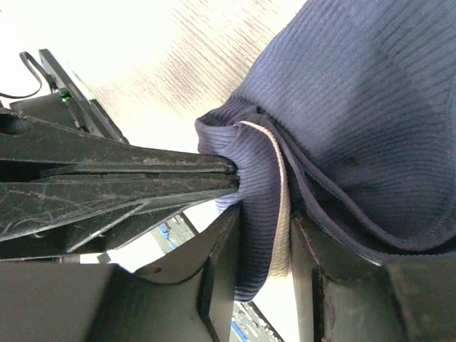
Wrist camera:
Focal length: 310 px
Q: Before grasping the navy cloth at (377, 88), does the gripper need to go left? (yes/no)
A: no
Q: Quick one: depth of the navy cloth, in millimetres? Number only.
A: 86
